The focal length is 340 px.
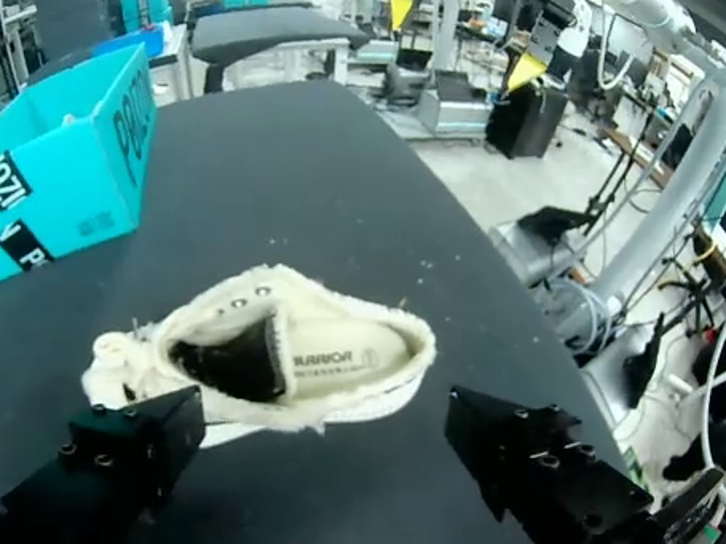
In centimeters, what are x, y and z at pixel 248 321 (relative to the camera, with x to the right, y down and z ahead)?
(-7.7, 3.4, 21.7)

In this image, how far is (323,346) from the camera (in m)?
0.253

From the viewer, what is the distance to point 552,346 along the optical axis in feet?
1.012

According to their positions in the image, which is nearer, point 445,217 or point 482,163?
point 445,217

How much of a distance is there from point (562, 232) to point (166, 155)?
120.9cm

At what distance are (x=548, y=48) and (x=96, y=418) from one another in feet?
1.042

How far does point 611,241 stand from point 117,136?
2372mm

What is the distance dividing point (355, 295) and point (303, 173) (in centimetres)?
20.3

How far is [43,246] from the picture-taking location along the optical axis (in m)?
0.266

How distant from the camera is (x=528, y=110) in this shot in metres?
1.756

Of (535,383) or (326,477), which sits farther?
(535,383)

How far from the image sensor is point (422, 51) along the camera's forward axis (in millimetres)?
1975

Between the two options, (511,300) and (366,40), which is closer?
(511,300)

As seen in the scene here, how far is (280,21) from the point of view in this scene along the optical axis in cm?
124.1

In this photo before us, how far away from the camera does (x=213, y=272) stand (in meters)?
0.312

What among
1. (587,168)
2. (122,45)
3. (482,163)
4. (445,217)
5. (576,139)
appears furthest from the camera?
(576,139)

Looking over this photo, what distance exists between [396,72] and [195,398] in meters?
2.430

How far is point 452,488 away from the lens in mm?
215

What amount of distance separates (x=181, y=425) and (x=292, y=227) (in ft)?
0.984

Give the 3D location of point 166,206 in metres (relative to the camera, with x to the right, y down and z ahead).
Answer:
(-0.241, -0.083, 0.363)

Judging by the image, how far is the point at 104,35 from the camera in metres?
0.890

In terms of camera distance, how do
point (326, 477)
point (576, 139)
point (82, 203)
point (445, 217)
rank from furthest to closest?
1. point (576, 139)
2. point (445, 217)
3. point (82, 203)
4. point (326, 477)

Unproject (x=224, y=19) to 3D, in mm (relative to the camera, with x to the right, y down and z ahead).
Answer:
(-704, -1385, 1339)
